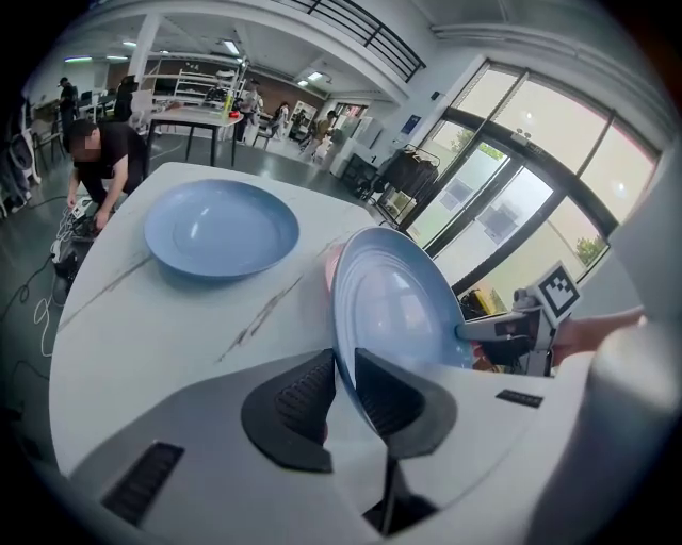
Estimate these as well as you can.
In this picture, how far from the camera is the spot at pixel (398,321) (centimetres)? roughly 17.1 centimetres
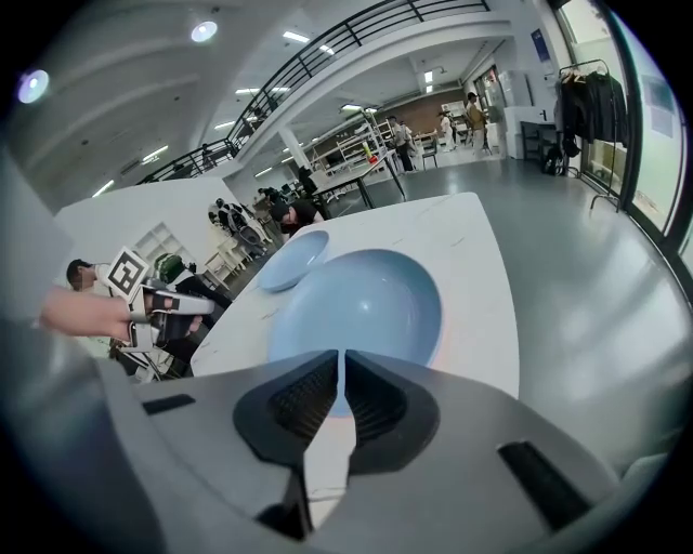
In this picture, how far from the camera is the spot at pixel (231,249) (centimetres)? roughly 315.6 centimetres
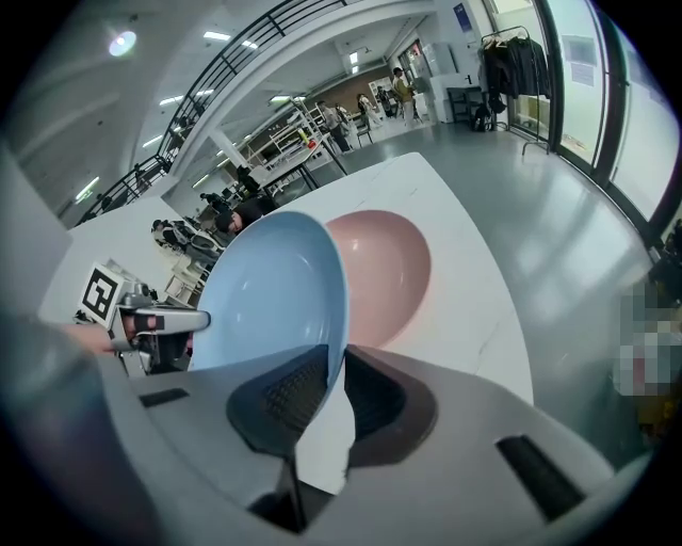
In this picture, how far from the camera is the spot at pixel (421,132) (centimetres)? roughly 244.5 centimetres
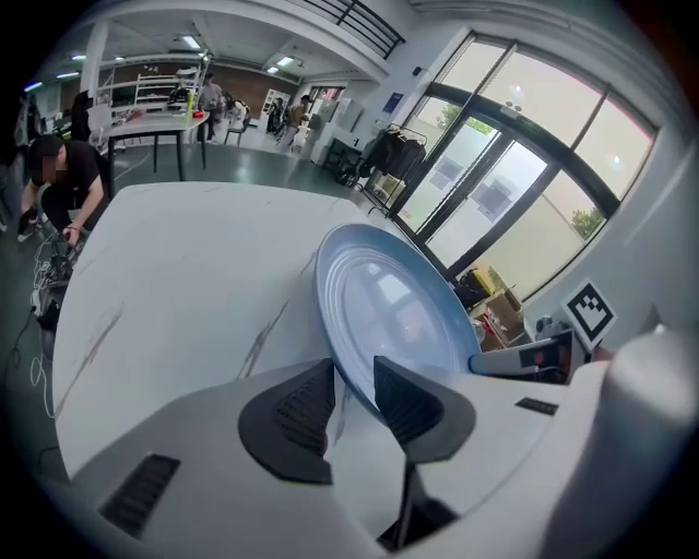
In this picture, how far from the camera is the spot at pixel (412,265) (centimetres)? roughly 24.8 centimetres
